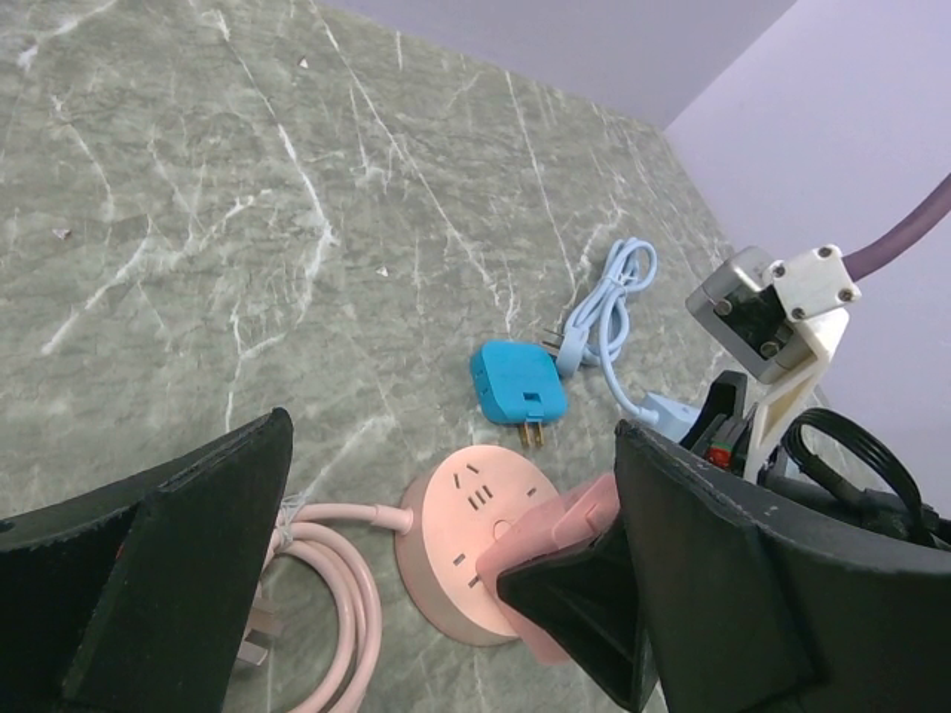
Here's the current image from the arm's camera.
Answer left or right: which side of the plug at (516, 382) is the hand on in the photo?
Left
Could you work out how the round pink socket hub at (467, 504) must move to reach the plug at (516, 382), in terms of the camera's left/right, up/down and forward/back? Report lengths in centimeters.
Right by 3.2 cm, then up by 6.0 cm, then forward by 8.6 cm
